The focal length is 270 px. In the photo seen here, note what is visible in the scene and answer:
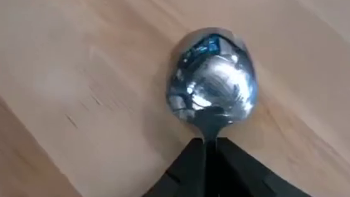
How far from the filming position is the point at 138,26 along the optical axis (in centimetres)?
12.5

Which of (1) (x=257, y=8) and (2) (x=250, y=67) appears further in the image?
(1) (x=257, y=8)

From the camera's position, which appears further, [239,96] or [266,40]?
[266,40]

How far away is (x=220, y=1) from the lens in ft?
0.422

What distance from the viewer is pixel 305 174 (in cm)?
10.6

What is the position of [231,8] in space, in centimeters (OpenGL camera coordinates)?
(2.7, 4.2, -12.7)

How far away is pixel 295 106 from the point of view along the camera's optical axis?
11.4 cm

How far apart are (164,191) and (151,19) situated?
8.6 centimetres

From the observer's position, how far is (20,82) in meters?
0.119

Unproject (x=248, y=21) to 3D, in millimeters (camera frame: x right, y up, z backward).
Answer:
(35, 36, -125)

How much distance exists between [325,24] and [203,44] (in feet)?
0.212

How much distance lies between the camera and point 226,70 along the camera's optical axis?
0.333ft

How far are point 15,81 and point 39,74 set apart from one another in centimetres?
1.0

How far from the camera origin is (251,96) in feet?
0.339

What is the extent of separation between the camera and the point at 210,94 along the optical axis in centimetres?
10.1

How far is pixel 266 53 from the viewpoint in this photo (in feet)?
0.397

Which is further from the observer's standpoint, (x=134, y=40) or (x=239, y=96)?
(x=134, y=40)

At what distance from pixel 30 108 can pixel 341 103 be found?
0.133 meters

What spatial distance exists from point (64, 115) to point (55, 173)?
23 mm

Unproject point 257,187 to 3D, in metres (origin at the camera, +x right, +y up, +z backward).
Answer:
(0.020, -0.022, -0.065)

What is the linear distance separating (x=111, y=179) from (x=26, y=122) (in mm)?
43
